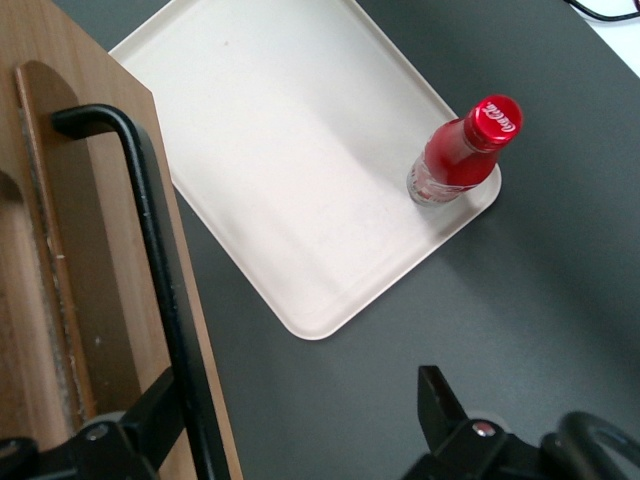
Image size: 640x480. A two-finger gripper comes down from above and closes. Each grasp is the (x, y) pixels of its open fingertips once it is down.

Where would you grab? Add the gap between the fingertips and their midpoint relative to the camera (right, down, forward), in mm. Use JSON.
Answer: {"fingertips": [[446, 111], [501, 171]], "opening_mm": 52, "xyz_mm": [96, -64, 246]}

